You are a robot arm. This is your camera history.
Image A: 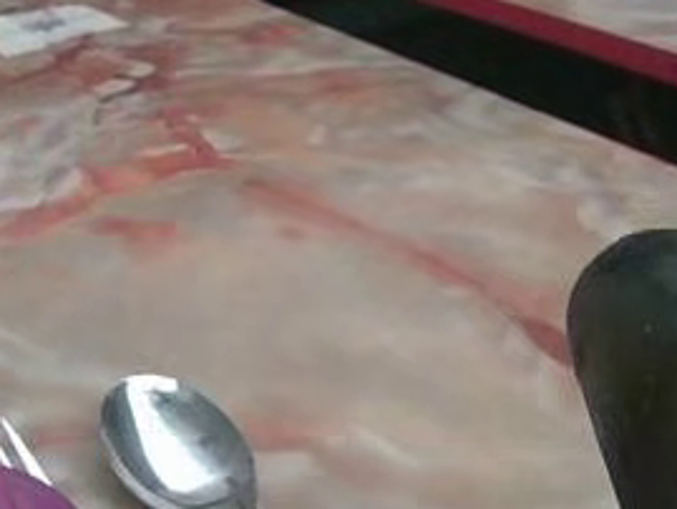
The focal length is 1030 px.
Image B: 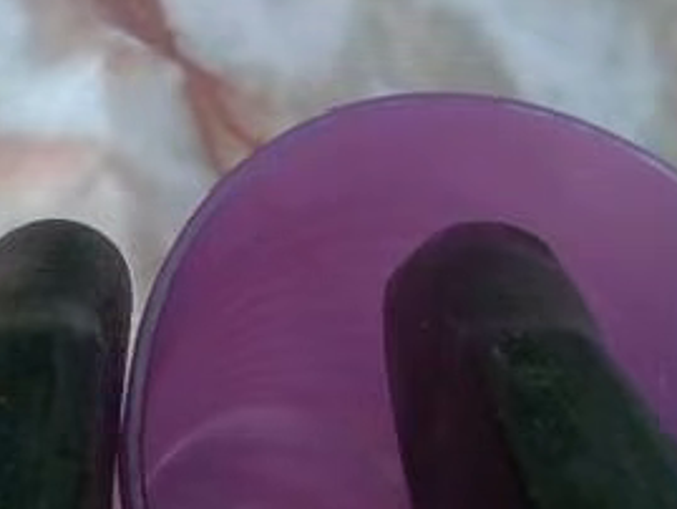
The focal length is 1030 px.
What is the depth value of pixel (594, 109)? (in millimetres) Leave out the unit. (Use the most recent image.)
235
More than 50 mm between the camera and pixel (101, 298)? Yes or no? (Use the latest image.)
Yes.
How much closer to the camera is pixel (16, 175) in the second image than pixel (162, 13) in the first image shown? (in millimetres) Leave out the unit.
574
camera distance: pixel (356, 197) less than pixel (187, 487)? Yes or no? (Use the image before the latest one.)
No.
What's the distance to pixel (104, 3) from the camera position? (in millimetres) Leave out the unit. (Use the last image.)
203
